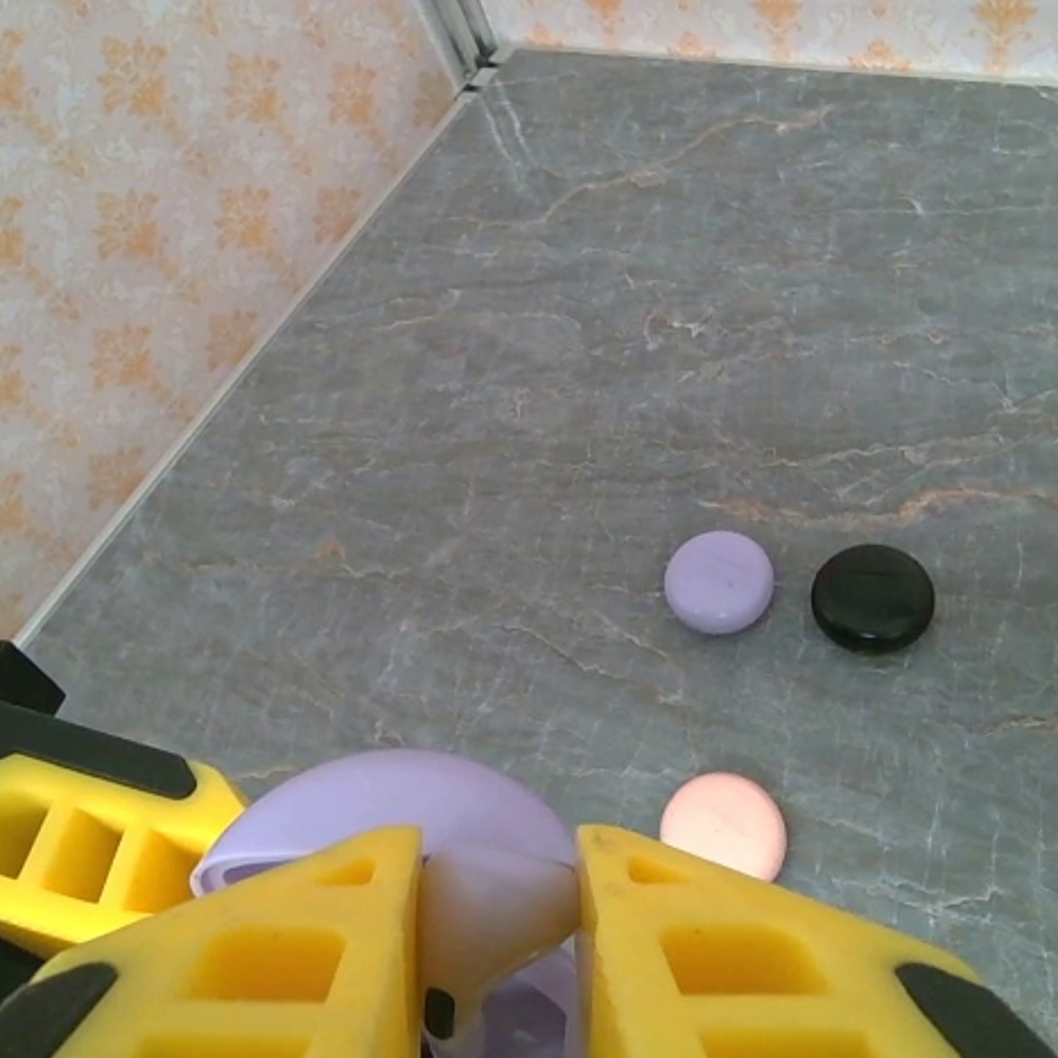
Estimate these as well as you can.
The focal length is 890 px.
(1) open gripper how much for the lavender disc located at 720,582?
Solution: About 4.9 cm.
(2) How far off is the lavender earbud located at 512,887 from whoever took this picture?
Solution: About 8.8 cm.
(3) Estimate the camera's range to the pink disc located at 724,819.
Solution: About 34.9 cm.
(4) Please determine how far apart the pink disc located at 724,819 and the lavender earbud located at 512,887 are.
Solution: About 28.7 cm.
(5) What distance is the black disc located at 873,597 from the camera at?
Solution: About 37.0 cm.
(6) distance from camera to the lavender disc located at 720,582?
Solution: About 40.1 cm.
